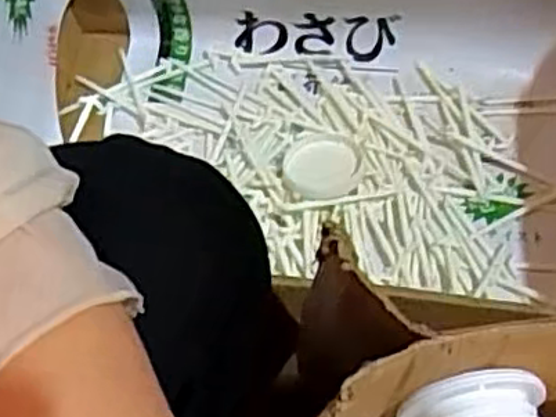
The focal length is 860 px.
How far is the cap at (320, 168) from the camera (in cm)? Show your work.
Opposite edges: (282, 168), (359, 168)
Actual size ≈ 7.8 cm
Apparent size = 359 - 282 = 77 px
Depth = focal length · actual size / apparent size = 860 · 7.8 / 77 = 87.1 cm
